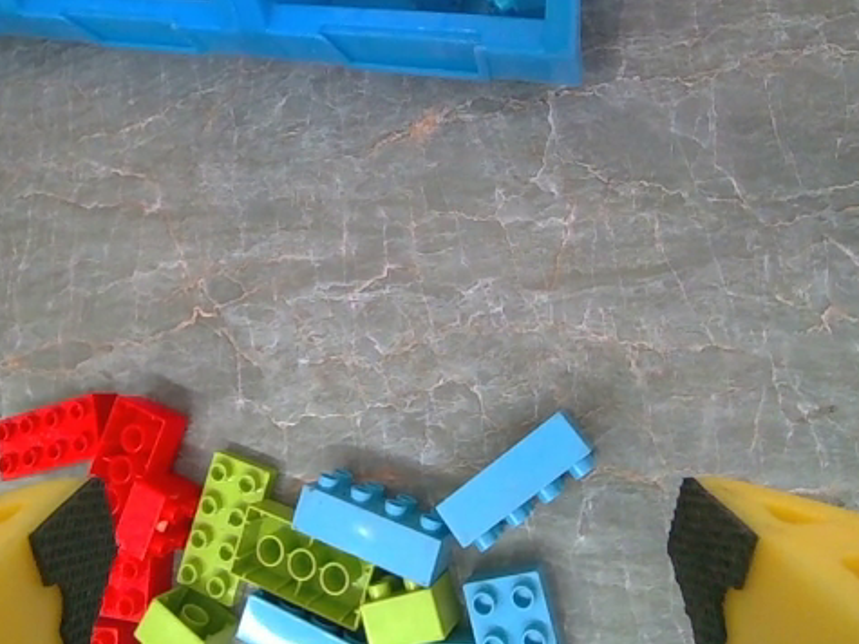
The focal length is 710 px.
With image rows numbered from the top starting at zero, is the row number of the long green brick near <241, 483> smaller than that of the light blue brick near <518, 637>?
Yes
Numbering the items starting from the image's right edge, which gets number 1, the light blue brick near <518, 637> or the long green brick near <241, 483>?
The light blue brick
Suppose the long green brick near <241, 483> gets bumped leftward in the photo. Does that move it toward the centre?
No
